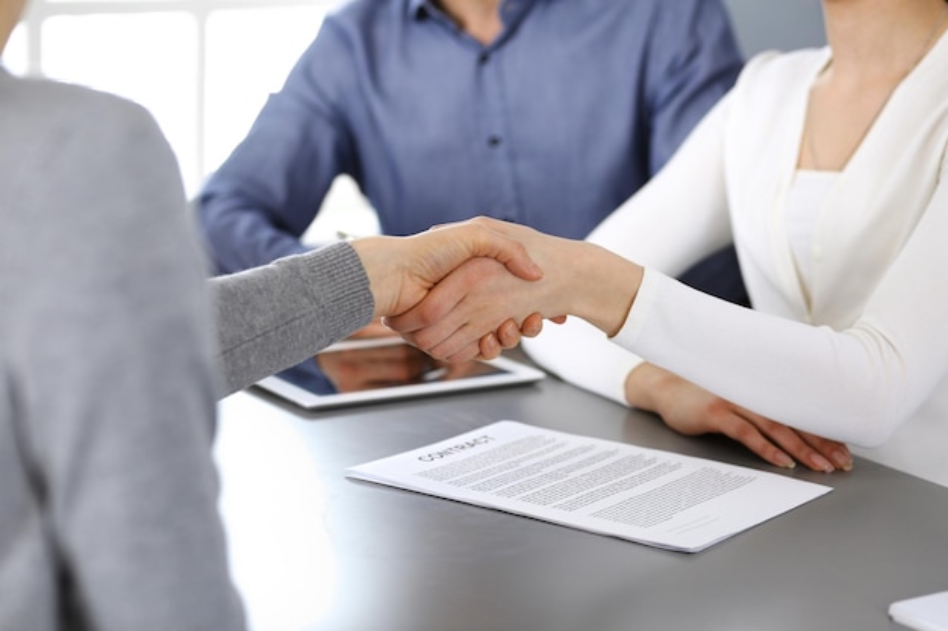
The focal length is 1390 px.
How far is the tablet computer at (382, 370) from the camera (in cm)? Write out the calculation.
Opposite edges: (260, 388), (506, 357)
Actual span ≈ 32.8 cm
Span in the image = sqrt((506 - 260)^2 + (388 - 357)^2) = 248 px
Depth = focal length * actual span / span in the image = 1390 * 32.8 / 248 = 183.8 cm
